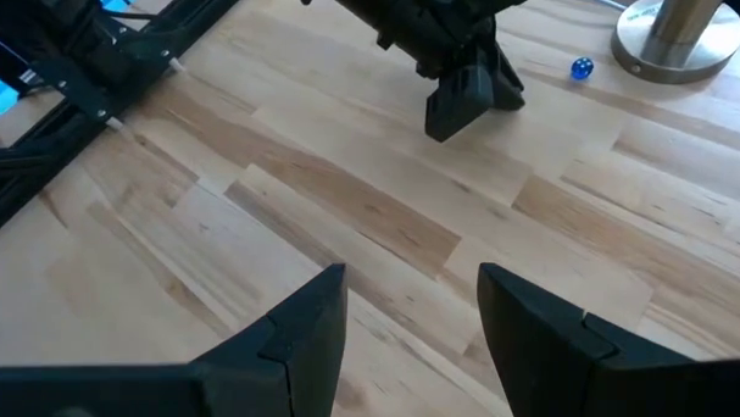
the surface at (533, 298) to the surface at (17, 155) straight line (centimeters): 58.9
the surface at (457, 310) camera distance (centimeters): 30.7
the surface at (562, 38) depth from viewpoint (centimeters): 39.7
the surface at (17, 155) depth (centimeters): 46.4
